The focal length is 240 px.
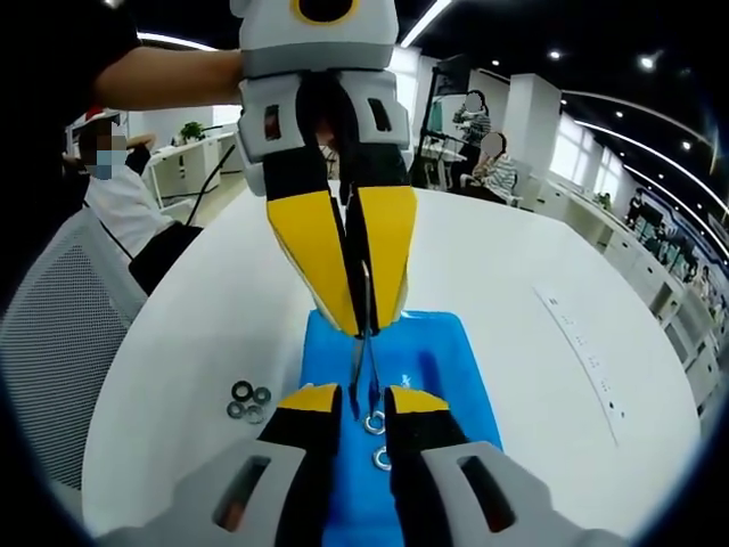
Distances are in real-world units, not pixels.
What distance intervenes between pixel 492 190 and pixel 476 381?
6.766 ft

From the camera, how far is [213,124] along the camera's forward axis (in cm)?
318.2

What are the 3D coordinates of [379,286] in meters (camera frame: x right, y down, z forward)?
(0.004, 0.003, 0.073)

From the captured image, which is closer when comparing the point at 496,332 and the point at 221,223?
the point at 496,332

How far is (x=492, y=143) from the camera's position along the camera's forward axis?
1.688 metres

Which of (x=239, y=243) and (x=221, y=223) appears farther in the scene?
(x=221, y=223)

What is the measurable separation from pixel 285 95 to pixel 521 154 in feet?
13.473

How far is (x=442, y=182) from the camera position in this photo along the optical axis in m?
2.103

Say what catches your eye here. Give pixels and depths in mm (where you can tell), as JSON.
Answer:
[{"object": "thin silver metal tweezers", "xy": [359, 370]}, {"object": "shallow blue rectangular plastic container", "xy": [456, 389], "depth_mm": 164}]

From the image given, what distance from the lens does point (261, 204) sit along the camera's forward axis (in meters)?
0.466

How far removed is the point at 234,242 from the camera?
1.115 feet

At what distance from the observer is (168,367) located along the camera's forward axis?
0.160 metres

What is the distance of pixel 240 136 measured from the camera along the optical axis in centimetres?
7.5

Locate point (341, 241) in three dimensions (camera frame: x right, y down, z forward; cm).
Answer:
(-0.8, -1.1, 7.1)

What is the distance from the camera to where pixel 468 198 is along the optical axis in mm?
680

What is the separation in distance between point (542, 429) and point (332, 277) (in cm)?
24.3

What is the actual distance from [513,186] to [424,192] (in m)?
1.690

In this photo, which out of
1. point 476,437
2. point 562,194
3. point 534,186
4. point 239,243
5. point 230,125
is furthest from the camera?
point 230,125
